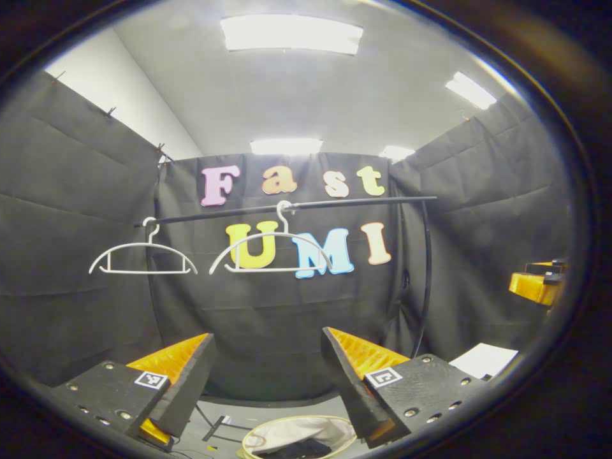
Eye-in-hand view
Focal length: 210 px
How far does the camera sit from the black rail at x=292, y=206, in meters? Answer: Approx. 0.561 meters
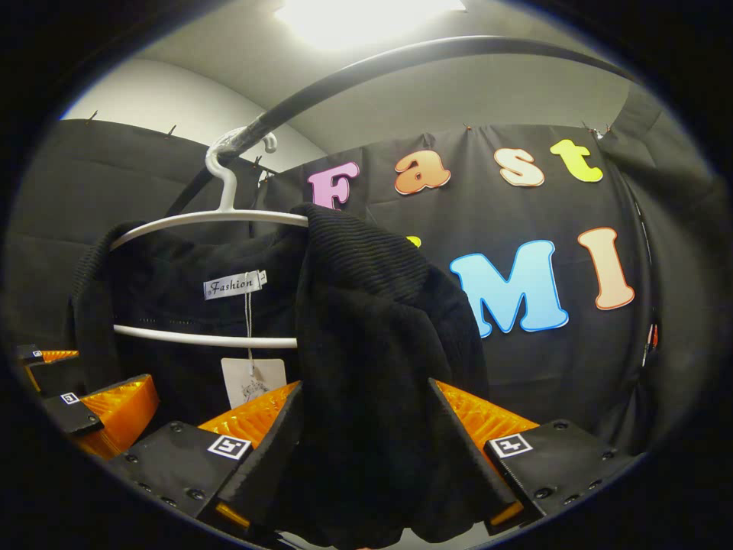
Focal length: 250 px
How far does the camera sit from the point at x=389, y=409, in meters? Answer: Approx. 0.122 meters
